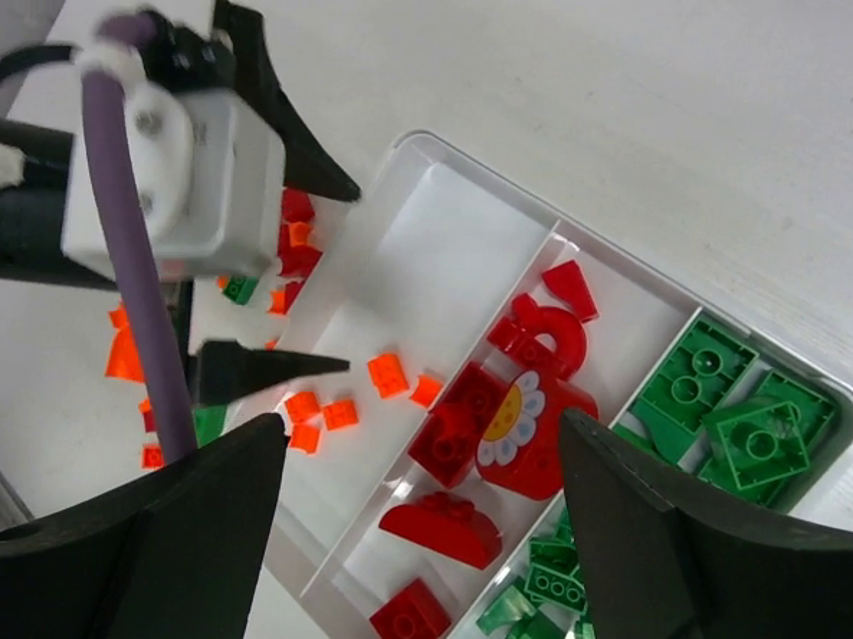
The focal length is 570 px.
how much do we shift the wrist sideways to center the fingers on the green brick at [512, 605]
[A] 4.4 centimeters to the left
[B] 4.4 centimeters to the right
B
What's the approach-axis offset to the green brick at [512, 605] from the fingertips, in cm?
0.8 centimeters
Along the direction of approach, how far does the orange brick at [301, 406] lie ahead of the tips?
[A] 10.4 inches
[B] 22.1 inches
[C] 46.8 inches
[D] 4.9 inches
D
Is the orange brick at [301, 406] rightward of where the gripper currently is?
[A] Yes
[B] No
B
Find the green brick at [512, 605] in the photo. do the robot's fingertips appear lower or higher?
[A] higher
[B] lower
A
